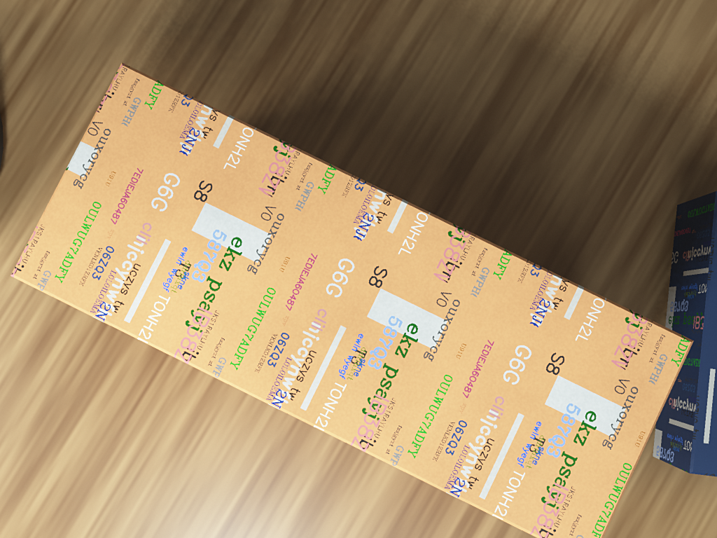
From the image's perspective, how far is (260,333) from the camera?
0.207 meters

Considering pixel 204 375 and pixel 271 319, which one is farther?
pixel 204 375

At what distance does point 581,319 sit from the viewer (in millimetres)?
207

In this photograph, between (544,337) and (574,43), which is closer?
(544,337)

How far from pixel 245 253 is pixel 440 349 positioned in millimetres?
59

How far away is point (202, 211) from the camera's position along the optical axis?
209mm

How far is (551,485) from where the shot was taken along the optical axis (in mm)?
204

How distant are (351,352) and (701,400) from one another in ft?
0.456

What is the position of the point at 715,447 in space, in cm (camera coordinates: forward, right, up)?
(26.7, 12.5, -6.3)

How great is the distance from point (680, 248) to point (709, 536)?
0.113m

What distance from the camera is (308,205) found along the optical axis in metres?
0.209

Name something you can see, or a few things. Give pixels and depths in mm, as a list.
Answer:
- box (353, 310): 207 mm

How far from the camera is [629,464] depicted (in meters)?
0.205

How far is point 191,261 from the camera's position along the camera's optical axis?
0.208 m

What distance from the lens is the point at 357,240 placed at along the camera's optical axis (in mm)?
209

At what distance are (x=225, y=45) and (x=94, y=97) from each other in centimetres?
5.7

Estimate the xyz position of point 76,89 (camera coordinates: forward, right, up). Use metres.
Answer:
(0.310, -0.115, 0.073)
